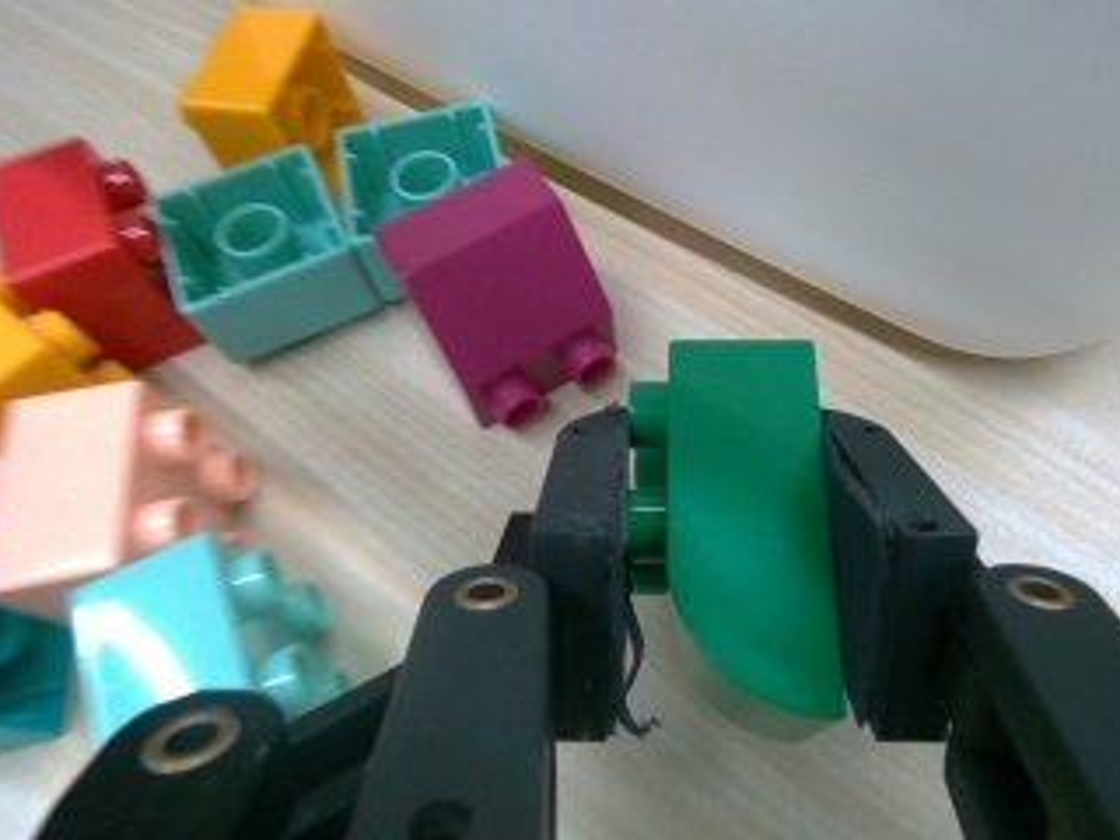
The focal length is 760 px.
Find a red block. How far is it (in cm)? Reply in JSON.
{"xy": [57, 239], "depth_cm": 13.2}
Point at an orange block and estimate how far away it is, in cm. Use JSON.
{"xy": [267, 82], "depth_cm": 15.1}
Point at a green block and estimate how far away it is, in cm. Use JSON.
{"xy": [750, 526], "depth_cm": 9.0}
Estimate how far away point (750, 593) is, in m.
0.086
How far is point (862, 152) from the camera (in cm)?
11.8
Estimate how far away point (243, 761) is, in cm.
5.4
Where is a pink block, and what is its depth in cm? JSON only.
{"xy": [82, 481], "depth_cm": 11.0}
